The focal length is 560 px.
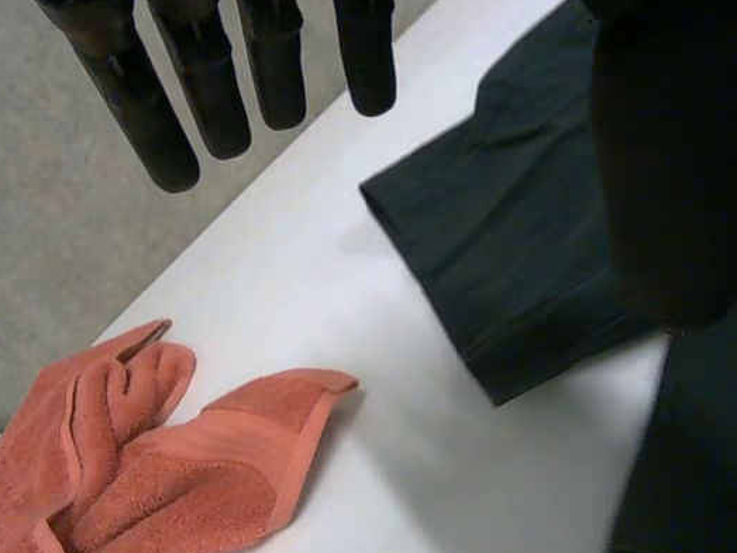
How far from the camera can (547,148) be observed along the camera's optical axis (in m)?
0.34

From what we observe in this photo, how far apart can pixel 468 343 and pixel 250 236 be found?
358 millimetres

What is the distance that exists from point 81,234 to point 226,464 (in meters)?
0.46

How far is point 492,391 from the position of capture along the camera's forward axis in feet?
0.81

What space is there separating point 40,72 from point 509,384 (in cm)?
59.2

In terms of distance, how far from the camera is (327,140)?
2.047 feet

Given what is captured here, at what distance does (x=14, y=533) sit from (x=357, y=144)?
16.25 inches

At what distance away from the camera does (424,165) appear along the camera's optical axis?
40.9cm

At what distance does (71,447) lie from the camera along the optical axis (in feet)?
1.20

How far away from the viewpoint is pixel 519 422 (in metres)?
0.23

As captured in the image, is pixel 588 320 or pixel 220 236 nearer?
pixel 588 320

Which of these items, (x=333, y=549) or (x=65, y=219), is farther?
(x=65, y=219)

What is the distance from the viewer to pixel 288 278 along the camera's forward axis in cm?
45.0

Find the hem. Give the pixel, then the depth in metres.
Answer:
[523, 268], 0.282 metres

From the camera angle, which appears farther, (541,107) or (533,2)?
(533,2)

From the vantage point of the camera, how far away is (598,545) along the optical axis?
0.18 metres

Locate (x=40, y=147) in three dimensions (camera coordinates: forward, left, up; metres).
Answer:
(0.600, 0.360, 0.142)

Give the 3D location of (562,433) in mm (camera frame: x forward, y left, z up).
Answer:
(215, -76, -61)
